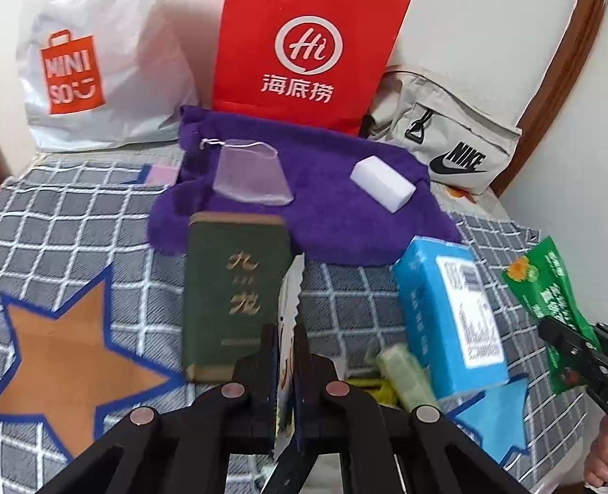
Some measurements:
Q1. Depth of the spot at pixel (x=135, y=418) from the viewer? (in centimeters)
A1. about 5.3 centimetres

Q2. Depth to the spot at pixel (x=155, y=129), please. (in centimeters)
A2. about 31.0 centimetres

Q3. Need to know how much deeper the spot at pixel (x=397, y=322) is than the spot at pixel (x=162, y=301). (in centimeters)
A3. about 6.0 centimetres

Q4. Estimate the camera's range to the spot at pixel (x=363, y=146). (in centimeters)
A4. about 42.3 centimetres

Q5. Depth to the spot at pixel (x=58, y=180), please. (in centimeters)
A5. about 25.2 centimetres

